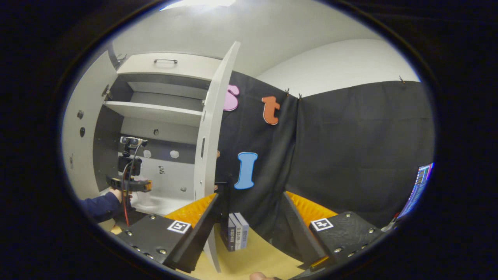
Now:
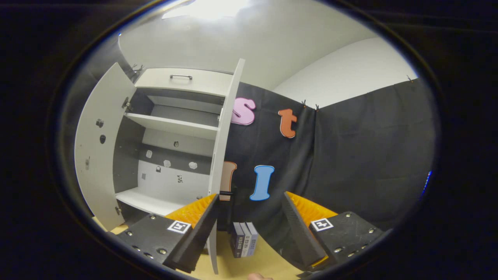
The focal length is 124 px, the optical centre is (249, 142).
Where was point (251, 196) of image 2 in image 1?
[235, 185]
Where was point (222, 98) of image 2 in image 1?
[208, 82]
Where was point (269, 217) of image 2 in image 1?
[255, 206]
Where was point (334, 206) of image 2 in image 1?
[318, 193]
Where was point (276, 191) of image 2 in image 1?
[260, 179]
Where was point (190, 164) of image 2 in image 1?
[172, 153]
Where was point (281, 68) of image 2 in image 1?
[266, 57]
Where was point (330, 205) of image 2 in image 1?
[314, 192]
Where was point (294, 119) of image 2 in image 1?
[277, 106]
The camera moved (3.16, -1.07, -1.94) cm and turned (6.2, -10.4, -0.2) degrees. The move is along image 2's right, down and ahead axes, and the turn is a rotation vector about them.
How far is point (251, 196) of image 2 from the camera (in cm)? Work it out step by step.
In image 1: (235, 185)
Lens distortion: too large to triangulate
Depth by eye ≈ 80.3 cm
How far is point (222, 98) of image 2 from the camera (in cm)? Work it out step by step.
In image 1: (208, 82)
Lens distortion: too large to triangulate
Depth by eye ≈ 48.7 cm
